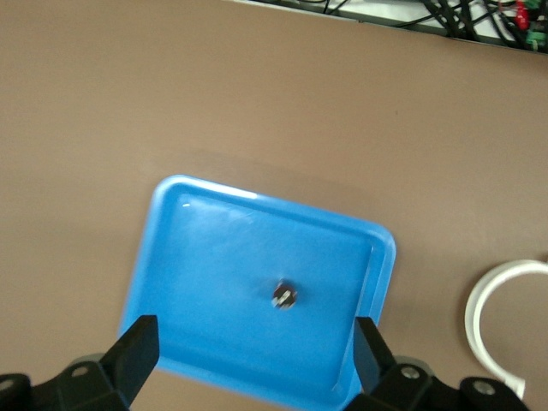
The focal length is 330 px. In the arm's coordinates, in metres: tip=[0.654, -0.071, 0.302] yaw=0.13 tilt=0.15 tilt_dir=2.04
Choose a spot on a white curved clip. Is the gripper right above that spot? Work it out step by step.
White curved clip: at (510, 270)
Going straight down, the gripper lands at: (280, 263)
Gap right in the picture ≈ 0.309 m
Gap up in the picture ≈ -0.010 m
Picture right, in the arm's axes = (cos(yaw), sin(yaw)) = (cos(0.13), sin(0.13)) = (0.992, 0.130)
Picture up, in the arm's axes = (-sin(yaw), cos(yaw)) = (-0.130, 0.992)
Move = gap right * picture right + gap up * picture up = 0.309 * (0.992, 0.130) + (-0.010) * (-0.130, 0.992) = (0.308, 0.030) m
Goal = tip + move = (0.654, -0.071) + (0.308, 0.030) = (0.962, -0.041) m
Distance to move = sqrt(0.308^2 + 0.030^2) = 0.309 m
Lined up (within 0.02 m)? 0.309 >= 0.02, so no
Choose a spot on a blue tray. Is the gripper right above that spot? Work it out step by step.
Blue tray: at (221, 244)
Going straight down, the gripper lands at: (280, 263)
Gap right in the picture ≈ -0.085 m
Gap up in the picture ≈ 0.028 m
Picture right, in the arm's axes = (cos(yaw), sin(yaw)) = (cos(0.13), sin(0.13)) = (0.992, 0.130)
Picture up, in the arm's axes = (-sin(yaw), cos(yaw)) = (-0.130, 0.992)
Move = gap right * picture right + gap up * picture up = -0.085 * (0.992, 0.130) + 0.028 * (-0.130, 0.992) = (-0.088, 0.017) m
Goal = tip + move = (0.654, -0.071) + (-0.088, 0.017) = (0.566, -0.054) m
Distance to move = sqrt((-0.088)^2 + 0.017^2) = 0.090 m
Lined up (within 0.02 m)? 0.090 >= 0.02, so no
